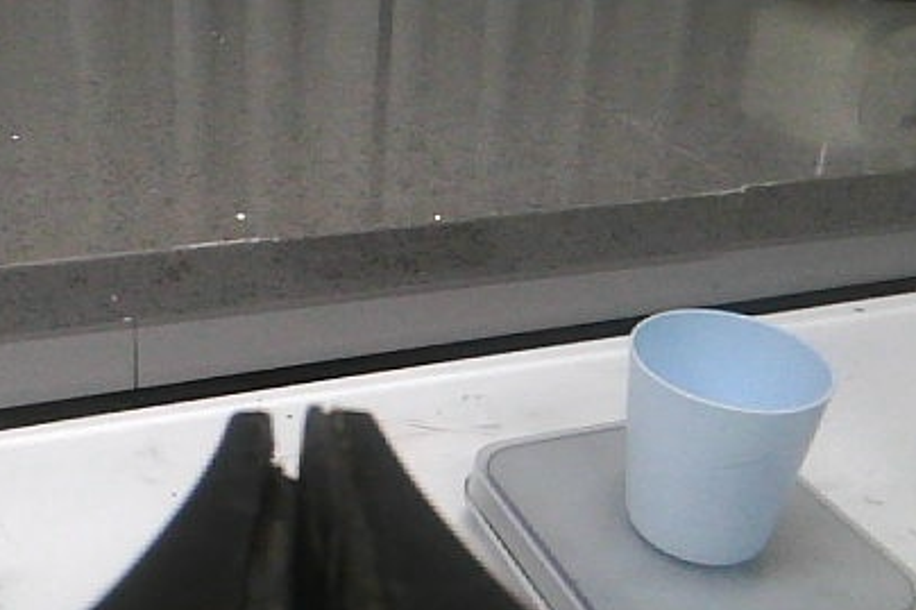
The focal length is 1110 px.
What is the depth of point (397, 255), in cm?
61.8
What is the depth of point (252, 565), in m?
0.088
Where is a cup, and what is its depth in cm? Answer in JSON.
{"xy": [710, 509], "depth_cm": 43.4}
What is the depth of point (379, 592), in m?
0.083
